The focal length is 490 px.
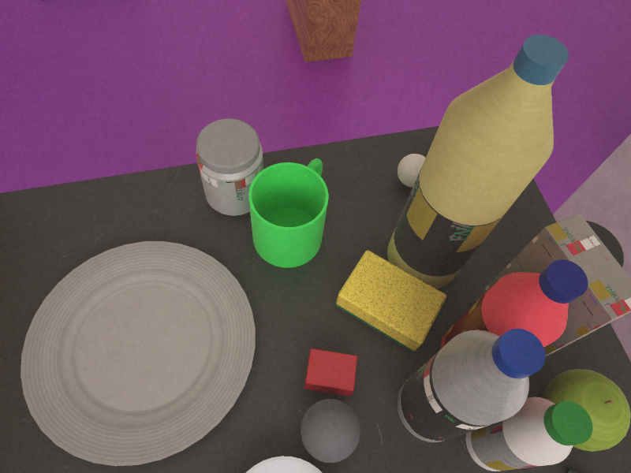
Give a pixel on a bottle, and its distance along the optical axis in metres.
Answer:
(531, 436), 0.385 metres

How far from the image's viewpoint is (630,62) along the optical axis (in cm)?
191.6

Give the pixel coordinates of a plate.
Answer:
[138, 353]

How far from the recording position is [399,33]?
1.91m

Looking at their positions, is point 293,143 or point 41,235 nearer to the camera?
point 41,235

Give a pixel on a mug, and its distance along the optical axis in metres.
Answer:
(289, 206), 0.610 metres

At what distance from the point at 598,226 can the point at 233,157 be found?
382mm

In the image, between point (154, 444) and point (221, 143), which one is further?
point (221, 143)

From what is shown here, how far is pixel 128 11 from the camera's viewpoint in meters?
1.87

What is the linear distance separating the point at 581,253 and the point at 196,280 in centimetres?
38.4

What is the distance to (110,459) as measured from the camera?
0.46m

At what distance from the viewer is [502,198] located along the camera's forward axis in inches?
15.76

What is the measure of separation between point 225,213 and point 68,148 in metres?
1.20

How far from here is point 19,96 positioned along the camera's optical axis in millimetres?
1643

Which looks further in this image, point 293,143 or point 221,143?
point 293,143

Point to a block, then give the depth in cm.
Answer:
(330,372), 49.2 cm

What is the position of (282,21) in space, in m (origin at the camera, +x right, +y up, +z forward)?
(-0.126, 0.830, 1.898)

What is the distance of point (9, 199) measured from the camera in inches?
23.43

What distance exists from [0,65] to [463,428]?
6.322ft

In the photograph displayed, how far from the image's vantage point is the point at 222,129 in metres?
0.54

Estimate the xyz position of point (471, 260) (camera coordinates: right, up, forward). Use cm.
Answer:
(18.9, -2.9, 59.7)
